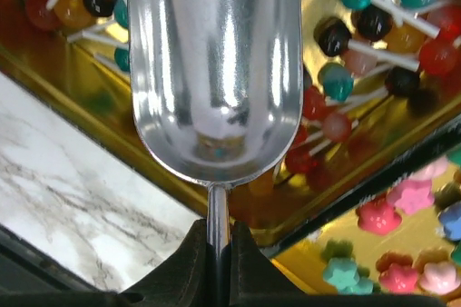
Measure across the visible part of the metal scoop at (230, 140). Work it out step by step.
Real span ≈ 5.0 cm
Edges: (143, 143), (292, 138)
Span in pixels = √((292 − 143)² + (143 − 138)²) = 149 px
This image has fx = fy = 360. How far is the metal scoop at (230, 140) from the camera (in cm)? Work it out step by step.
Depth = focal length × real span / span in pixels = 360 × 5.0 / 149 = 12.1 cm
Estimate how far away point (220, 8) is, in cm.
11.1
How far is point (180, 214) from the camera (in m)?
0.24
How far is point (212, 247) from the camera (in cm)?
11.0
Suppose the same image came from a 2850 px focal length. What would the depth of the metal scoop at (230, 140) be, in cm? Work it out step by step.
Depth = focal length × real span / span in pixels = 2850 × 5.0 / 149 = 95.6 cm
